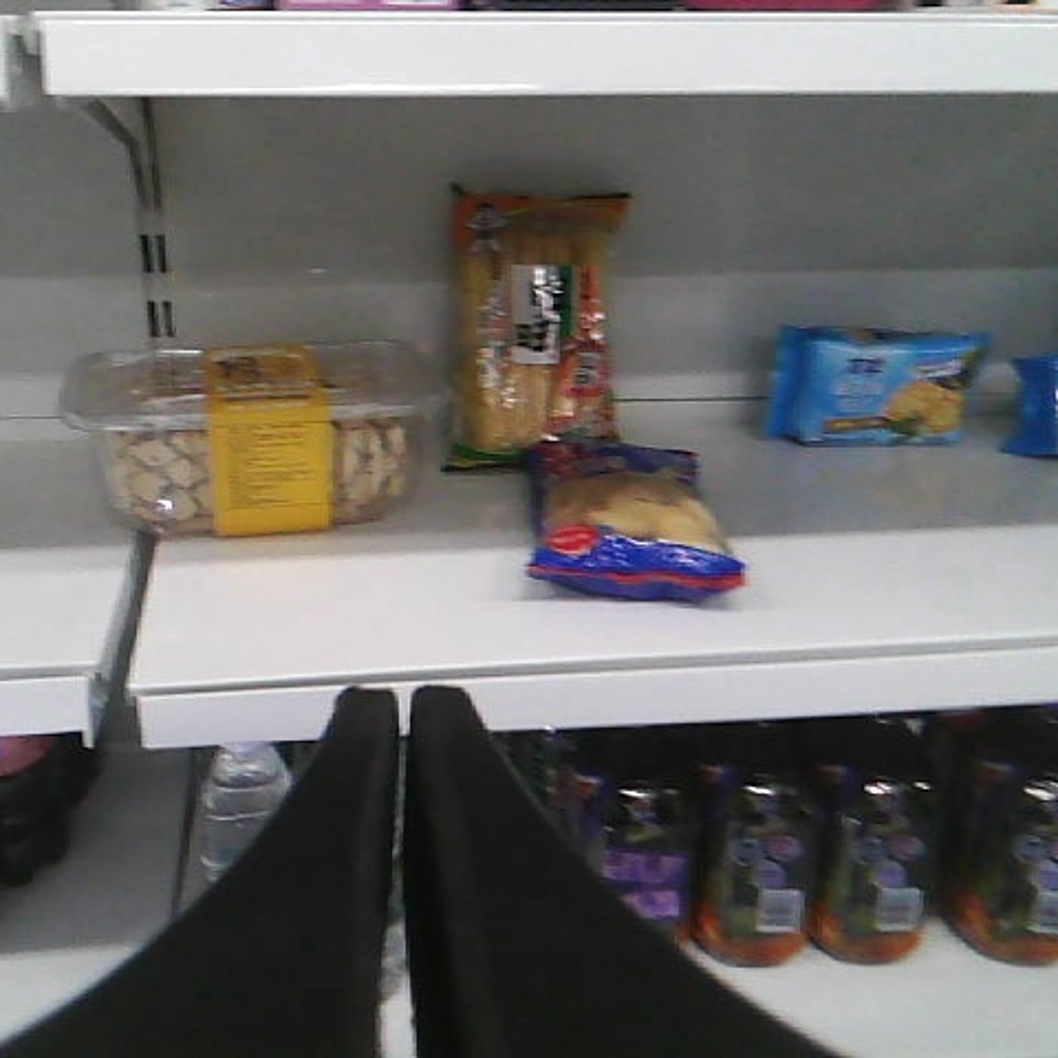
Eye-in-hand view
How wide does the hand have to open to take the blue packet at pixel 849,384?
(a) 8.4 cm
(b) 17.7 cm
a
Tell me how wide the yellow label is.
(a) 7.3 cm
(b) 13.0 cm
a
Report the depth value at the snack bag at pixel 622,527.
(a) 37.1 cm
(b) 61.0 cm
b
what length is the blue packet at pixel 849,384
(a) 5.1 cm
(b) 3.2 cm
(c) 13.5 cm
(d) 8.3 cm
c
